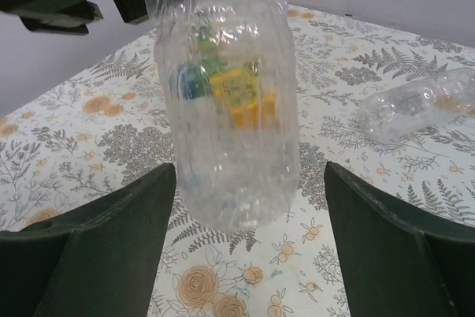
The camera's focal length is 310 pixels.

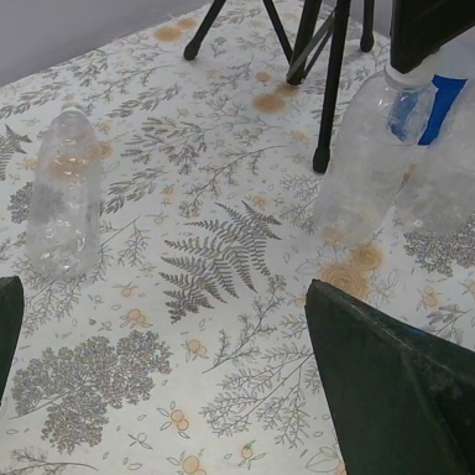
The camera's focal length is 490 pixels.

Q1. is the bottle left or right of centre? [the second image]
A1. left

